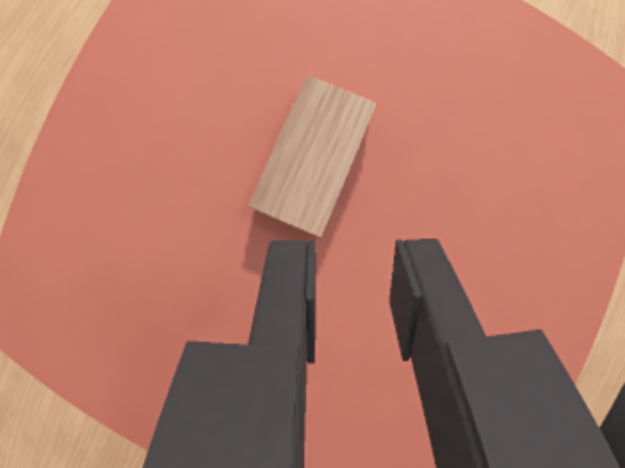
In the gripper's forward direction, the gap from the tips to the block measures 9.9 cm.
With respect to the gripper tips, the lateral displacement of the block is 1.3 cm to the left.
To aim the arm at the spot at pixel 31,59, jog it 22.5 cm to the left and 6.4 cm up.
